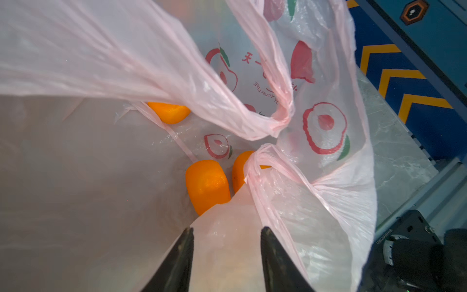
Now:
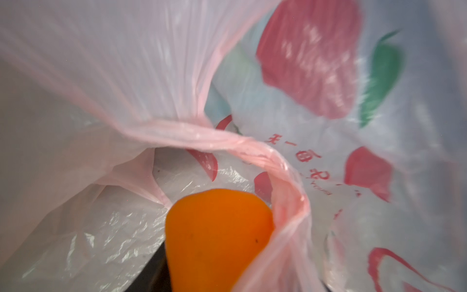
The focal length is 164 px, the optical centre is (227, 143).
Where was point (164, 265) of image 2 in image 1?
on the gripper
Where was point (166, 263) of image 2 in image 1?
on the gripper
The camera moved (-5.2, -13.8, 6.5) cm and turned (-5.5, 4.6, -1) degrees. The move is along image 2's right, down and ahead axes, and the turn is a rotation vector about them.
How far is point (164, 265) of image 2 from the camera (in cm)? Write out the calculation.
Match in image 1: it moves with the camera, so can't triangulate
Estimated depth ≈ 6.7 cm
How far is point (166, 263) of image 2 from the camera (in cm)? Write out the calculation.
Match in image 1: it moves with the camera, so can't triangulate
Estimated depth ≈ 6.7 cm
